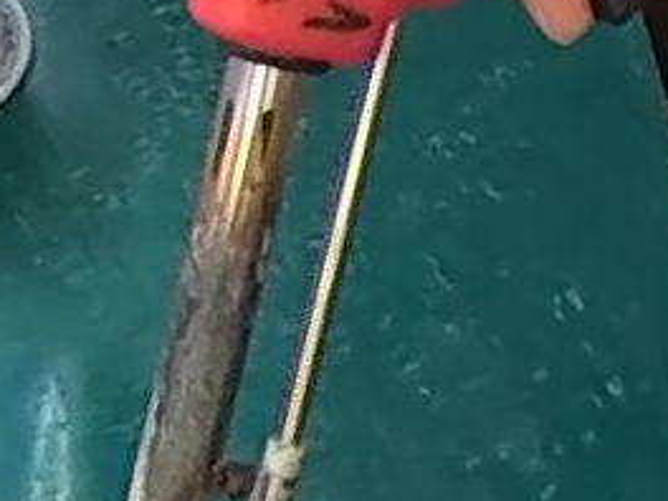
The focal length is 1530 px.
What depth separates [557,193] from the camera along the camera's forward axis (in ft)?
1.220

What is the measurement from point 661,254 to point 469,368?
0.055 metres

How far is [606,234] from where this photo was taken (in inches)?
14.28

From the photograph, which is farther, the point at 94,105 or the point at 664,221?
the point at 94,105

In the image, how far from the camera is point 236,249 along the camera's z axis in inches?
9.56

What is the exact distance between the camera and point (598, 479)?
32.4cm

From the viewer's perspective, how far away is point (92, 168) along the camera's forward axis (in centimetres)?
38.7

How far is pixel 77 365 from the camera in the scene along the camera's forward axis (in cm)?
35.0

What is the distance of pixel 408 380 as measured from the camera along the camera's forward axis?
1.126 feet

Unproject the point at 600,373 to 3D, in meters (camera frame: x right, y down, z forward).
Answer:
(0.059, 0.027, 0.340)

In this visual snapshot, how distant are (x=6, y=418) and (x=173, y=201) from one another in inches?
2.79

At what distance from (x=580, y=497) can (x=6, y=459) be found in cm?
12.3

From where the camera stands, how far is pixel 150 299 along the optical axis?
1.187 ft

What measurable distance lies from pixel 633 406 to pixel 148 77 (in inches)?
6.21

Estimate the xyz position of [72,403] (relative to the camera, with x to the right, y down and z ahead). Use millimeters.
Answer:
(-58, 34, 344)

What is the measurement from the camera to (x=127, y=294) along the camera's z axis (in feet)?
1.187

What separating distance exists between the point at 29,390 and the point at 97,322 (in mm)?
23

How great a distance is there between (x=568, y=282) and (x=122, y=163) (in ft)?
0.382

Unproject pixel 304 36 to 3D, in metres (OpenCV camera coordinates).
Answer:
(-0.004, -0.032, 0.229)
